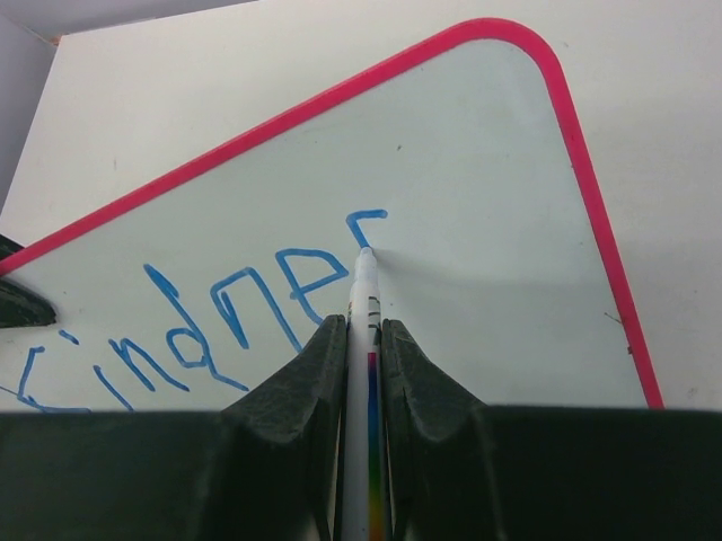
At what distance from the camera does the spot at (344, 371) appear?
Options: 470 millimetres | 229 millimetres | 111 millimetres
111 millimetres
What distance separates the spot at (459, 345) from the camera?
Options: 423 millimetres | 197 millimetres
197 millimetres
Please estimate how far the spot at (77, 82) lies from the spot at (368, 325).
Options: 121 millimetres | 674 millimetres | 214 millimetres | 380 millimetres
674 millimetres
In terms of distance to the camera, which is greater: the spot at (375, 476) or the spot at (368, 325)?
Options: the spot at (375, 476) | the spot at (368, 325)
the spot at (368, 325)
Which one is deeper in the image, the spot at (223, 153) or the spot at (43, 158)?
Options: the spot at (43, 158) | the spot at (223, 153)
the spot at (43, 158)
